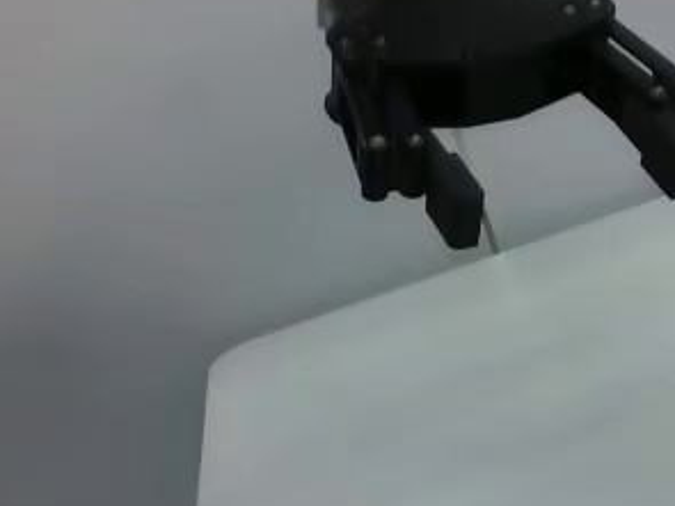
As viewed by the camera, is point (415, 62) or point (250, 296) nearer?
point (415, 62)

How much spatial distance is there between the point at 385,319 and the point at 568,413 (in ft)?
0.716

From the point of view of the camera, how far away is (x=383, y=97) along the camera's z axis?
1.403 ft

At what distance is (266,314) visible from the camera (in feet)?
2.969

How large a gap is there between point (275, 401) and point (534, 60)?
39.5cm

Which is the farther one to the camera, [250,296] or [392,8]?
[250,296]

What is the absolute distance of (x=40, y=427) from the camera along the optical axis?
912mm

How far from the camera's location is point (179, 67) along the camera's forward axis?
848 mm

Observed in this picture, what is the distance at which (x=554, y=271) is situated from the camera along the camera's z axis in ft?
2.720

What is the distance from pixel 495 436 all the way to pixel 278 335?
0.842 ft

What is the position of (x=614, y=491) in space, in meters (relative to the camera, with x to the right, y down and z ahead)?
(0.116, 0.101, 0.574)

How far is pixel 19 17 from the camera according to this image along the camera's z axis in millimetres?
829

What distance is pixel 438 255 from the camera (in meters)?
0.905

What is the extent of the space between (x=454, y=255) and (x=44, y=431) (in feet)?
0.932

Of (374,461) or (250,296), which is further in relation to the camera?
(250,296)

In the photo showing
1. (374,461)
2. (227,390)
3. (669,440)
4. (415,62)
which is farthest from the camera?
(227,390)

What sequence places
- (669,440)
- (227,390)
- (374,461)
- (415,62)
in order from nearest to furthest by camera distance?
(415,62), (669,440), (374,461), (227,390)

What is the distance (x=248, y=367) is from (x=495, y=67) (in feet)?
1.495

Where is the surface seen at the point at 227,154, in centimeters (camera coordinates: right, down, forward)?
(-6.6, -6.0, 86.8)

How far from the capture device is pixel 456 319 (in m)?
0.814

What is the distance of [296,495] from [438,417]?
8.2 centimetres

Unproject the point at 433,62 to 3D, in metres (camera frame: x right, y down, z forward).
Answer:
(0.029, -0.058, 0.425)

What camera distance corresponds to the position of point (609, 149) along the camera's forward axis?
0.889 m
